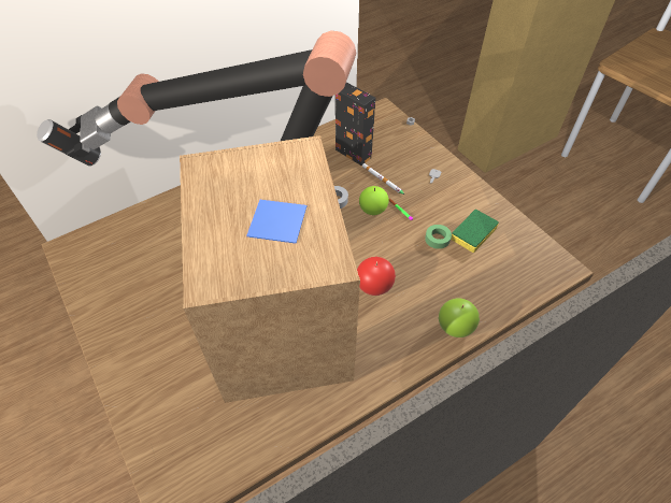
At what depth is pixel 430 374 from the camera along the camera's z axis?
987 mm

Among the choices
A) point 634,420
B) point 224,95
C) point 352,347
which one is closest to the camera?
point 352,347

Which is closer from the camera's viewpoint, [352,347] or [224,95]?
[352,347]

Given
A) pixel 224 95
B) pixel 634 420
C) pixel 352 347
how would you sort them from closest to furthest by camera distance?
pixel 352 347, pixel 224 95, pixel 634 420

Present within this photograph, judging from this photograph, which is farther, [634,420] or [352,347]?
[634,420]

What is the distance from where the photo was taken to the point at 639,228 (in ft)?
7.304

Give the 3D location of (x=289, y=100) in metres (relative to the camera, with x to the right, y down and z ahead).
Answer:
(-0.134, -0.437, 1.537)

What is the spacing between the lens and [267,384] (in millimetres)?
920

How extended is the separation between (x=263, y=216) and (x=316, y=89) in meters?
0.243

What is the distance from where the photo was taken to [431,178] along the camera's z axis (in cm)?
130.5

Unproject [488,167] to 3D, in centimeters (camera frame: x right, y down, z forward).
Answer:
(68.3, -37.6, 240.9)

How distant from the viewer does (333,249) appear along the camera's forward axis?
75.6cm

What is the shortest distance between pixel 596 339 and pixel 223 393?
61.4 centimetres

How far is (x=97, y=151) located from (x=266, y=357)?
716mm

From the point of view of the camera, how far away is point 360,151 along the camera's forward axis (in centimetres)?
130.4

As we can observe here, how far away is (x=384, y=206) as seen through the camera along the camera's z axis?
1.202 m

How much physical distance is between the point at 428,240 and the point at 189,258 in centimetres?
59.2

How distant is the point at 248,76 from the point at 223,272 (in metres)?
0.390

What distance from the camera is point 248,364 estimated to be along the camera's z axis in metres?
0.851

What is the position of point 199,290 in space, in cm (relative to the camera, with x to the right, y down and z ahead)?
(-18.7, 5.4, 71.2)

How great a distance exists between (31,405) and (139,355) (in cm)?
103.5

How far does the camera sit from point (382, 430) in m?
0.526
